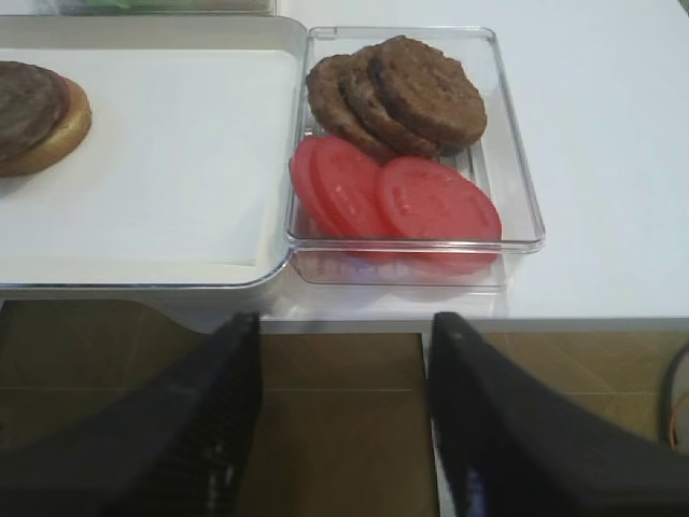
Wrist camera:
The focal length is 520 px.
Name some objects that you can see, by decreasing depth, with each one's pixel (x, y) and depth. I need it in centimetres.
clear plastic container: [496, 164], 36.0 cm
white tray: [179, 178], 35.2 cm
brown burger patty: [32, 99], 34.1 cm
brown burger patty: [429, 92], 33.7 cm
brown burger patty: [324, 82], 33.1 cm
brown burger patty: [362, 97], 32.0 cm
red tomato slice: [420, 198], 31.1 cm
red tomato slice: [345, 177], 29.2 cm
red tomato slice: [301, 163], 28.1 cm

